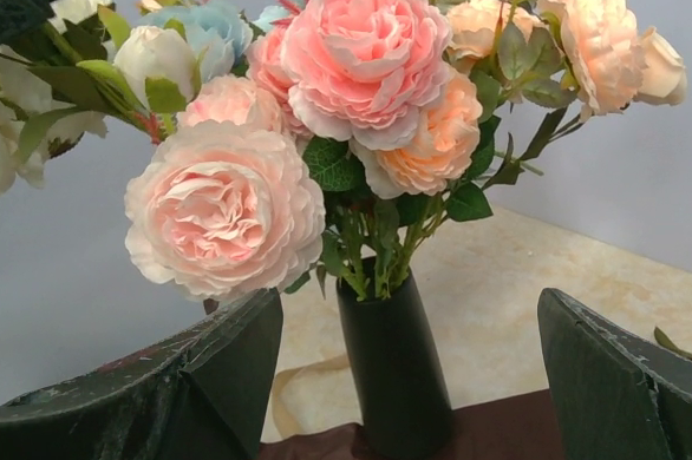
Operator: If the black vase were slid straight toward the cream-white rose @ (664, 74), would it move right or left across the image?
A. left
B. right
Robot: B. right
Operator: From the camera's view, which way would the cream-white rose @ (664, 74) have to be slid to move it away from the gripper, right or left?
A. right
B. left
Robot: A. right
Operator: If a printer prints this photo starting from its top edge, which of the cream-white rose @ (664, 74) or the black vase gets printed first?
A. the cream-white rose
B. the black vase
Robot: A. the cream-white rose
